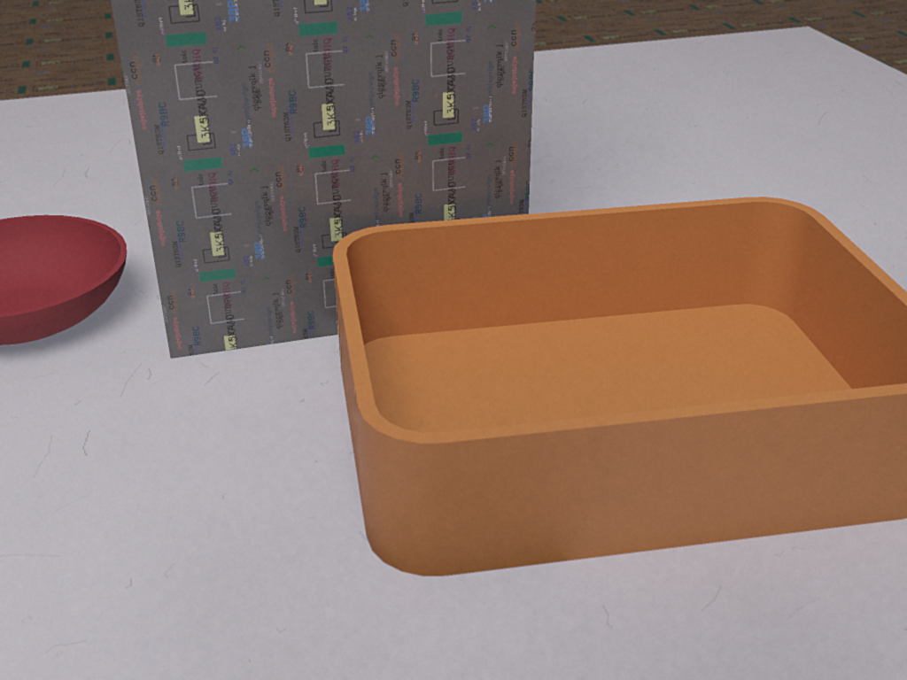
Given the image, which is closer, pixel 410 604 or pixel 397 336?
pixel 410 604

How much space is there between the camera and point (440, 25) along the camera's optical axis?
455 mm

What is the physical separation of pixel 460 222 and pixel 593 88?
37.4 centimetres

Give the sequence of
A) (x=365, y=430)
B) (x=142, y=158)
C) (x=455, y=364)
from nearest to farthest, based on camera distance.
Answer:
1. (x=365, y=430)
2. (x=142, y=158)
3. (x=455, y=364)

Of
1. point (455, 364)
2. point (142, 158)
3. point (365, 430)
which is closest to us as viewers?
point (365, 430)

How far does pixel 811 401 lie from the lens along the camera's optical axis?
1.208 ft

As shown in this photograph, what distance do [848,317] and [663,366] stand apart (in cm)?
8.1

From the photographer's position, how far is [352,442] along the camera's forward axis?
0.44 meters

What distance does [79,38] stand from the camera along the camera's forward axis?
3.79 metres

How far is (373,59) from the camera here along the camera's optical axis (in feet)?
1.49

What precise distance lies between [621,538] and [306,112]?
217mm

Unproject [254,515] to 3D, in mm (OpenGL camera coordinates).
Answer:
(-74, -65, -407)

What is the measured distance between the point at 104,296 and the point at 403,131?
0.16 meters

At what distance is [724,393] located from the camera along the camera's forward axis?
0.47 m

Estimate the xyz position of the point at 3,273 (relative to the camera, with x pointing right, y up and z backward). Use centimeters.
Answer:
(-22.8, 3.4, -55.5)

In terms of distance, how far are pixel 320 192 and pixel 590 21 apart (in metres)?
3.67

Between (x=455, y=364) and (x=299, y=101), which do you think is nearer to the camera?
(x=299, y=101)

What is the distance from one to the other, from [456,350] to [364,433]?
0.14m

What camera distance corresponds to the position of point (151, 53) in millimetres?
430

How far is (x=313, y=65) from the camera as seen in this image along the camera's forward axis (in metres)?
0.45

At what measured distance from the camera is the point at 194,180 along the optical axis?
46.0 cm

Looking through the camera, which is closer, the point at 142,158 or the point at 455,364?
the point at 142,158

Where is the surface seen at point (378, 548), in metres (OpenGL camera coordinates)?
(-0.026, -0.073, -0.385)
